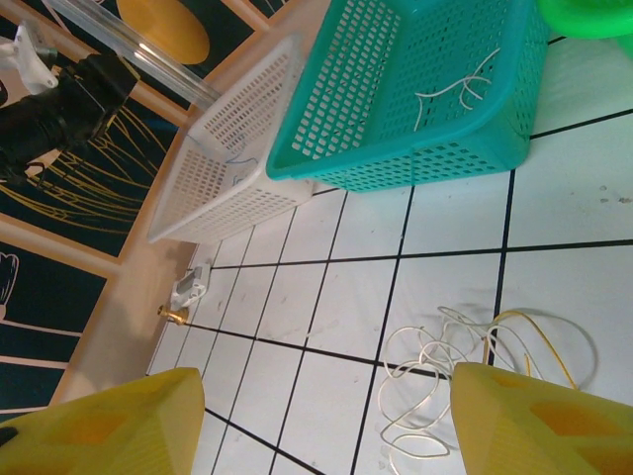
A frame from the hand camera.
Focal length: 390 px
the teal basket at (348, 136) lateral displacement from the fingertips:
Right: 3.5 cm
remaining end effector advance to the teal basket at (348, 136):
40.3 cm
